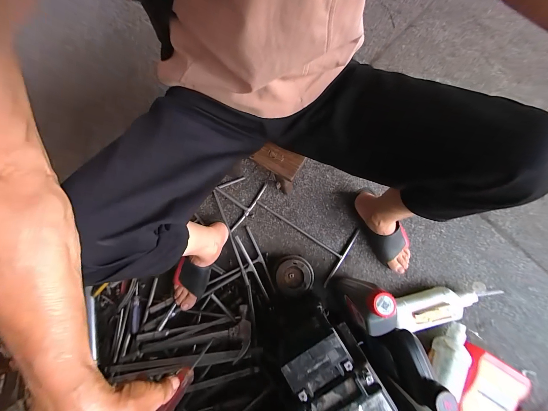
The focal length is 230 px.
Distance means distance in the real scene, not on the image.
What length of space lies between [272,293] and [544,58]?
1134mm

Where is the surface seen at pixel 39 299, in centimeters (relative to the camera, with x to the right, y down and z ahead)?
(-17.7, 7.1, 17.4)

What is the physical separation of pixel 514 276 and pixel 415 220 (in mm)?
295

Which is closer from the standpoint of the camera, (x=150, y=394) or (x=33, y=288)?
(x=33, y=288)

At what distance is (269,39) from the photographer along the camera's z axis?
0.208m

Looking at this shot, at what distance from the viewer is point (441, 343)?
1.850ft

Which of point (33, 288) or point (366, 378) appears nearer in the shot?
point (33, 288)

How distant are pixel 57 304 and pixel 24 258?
0.043 meters

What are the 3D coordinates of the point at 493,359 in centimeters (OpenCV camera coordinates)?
(50.9, 35.6, 53.5)

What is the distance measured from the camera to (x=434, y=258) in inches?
25.10

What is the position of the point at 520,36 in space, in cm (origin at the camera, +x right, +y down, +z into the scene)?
(81.4, -55.9, 76.1)

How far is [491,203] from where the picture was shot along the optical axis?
26.9cm

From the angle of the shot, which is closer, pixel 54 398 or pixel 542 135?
pixel 54 398

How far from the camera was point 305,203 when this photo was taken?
2.251 feet

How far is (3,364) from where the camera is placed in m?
0.565

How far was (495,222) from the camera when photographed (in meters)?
0.683

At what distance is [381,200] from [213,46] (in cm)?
44.4

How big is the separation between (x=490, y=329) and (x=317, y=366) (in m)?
0.525

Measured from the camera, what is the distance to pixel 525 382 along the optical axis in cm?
51.6

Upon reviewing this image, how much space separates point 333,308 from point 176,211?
0.503 m

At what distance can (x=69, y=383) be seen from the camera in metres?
0.175

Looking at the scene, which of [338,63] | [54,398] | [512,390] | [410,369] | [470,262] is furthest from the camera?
[470,262]

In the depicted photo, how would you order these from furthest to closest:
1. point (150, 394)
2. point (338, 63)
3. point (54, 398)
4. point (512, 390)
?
point (512, 390)
point (338, 63)
point (150, 394)
point (54, 398)
